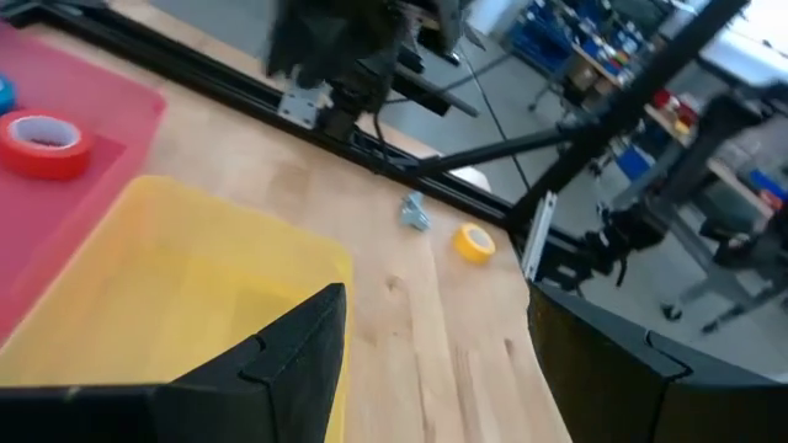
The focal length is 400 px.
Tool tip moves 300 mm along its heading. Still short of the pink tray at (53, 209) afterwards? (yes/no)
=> no
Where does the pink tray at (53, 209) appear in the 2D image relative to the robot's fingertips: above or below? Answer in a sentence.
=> In the 2D image, the pink tray at (53, 209) is above the robot's fingertips.
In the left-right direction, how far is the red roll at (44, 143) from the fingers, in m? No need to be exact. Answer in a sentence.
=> The lateral move that lines the hand up with the red roll at (44, 143) is 0.31 m to the left.
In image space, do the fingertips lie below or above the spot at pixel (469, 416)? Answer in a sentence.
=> The fingertips appear above the spot at pixel (469, 416) in the picture.
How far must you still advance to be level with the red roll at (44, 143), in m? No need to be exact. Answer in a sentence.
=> To be level with the red roll at (44, 143), the gripper must still advance 0.24 m.
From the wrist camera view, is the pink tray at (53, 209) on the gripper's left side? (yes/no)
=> yes
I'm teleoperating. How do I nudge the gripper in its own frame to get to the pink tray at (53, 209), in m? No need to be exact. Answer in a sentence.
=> The fingertips will meet the pink tray at (53, 209) after a gripper-frame move of 0.29 m to the left, 0.04 m down and 0.20 m forward.
